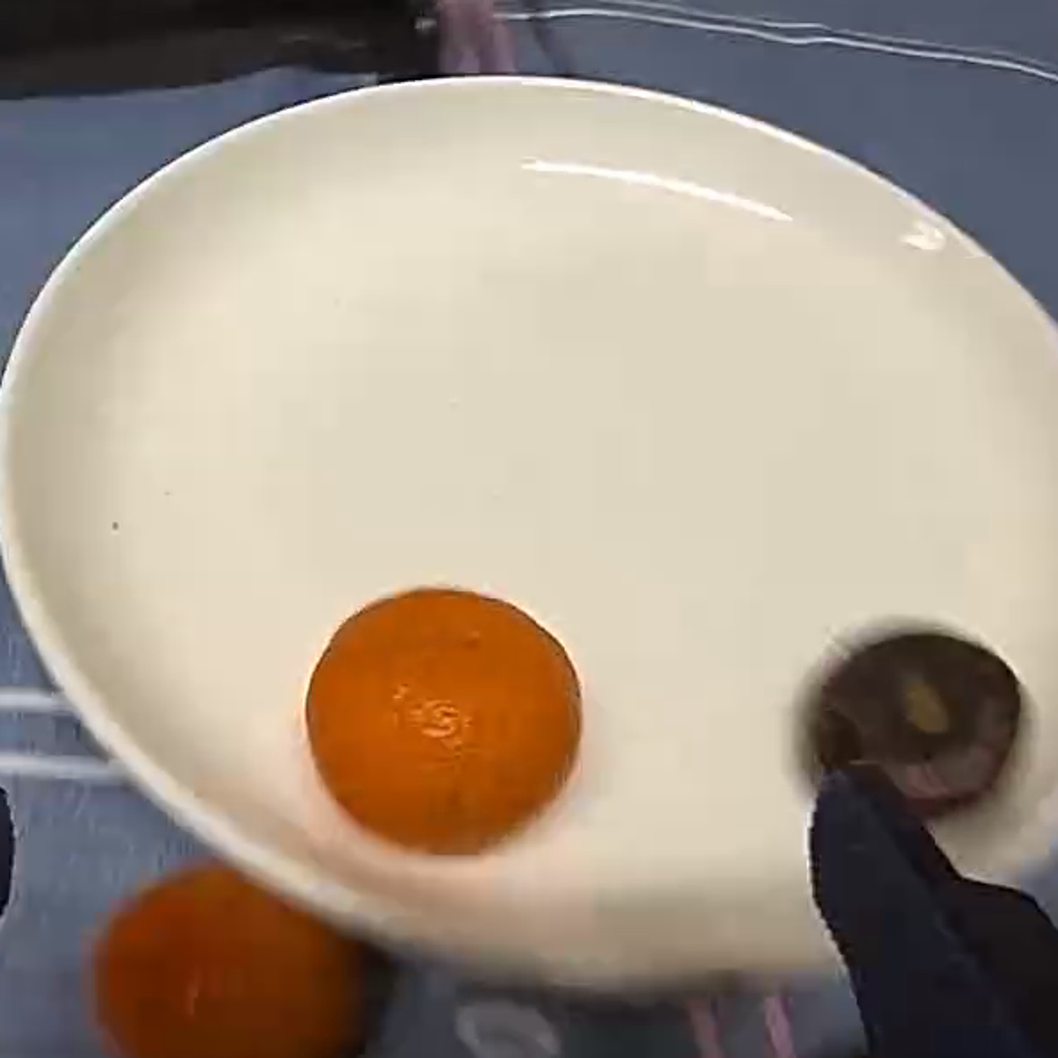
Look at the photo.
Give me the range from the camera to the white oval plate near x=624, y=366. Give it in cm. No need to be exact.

~27 centimeters

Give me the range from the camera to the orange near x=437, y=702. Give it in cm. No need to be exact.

~16 centimeters

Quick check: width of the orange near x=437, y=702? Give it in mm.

~43 millimeters

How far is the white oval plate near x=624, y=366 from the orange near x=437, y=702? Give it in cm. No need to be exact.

~13 centimeters

